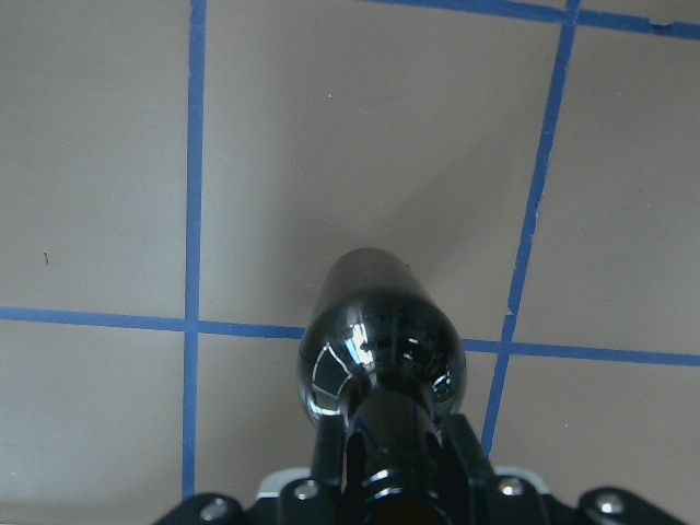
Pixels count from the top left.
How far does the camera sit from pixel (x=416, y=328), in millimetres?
214 mm
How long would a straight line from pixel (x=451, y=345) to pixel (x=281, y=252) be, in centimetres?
18.1 cm
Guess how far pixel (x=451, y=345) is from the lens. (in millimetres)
220 mm
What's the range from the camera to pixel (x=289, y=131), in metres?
0.345 m
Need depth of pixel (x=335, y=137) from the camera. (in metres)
0.348 m
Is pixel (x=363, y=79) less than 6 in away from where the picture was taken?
no
